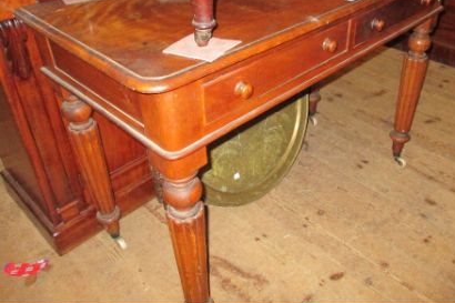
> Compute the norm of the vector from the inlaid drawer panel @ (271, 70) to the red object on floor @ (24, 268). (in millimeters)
Roughly 945 millimeters
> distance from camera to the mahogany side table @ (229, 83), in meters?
Roughly 1.323 meters
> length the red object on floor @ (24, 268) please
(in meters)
Roughly 0.124 meters
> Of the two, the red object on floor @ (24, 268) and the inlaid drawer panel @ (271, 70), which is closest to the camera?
The inlaid drawer panel
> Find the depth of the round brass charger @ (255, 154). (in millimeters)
Roughly 2034 millimeters
